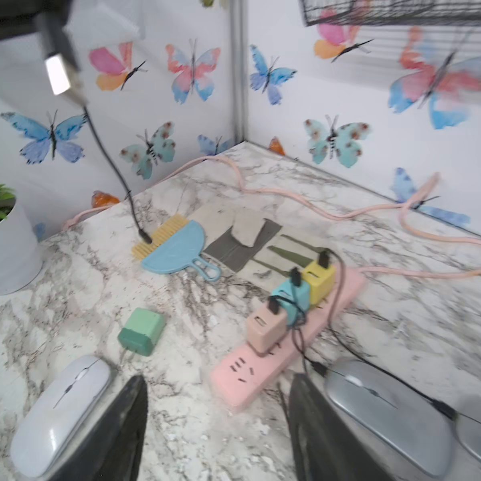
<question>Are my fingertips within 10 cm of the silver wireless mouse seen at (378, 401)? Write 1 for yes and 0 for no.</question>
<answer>0</answer>
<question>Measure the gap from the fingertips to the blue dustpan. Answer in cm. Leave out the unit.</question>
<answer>35.7</answer>
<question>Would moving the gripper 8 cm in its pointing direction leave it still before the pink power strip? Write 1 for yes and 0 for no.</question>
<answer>1</answer>
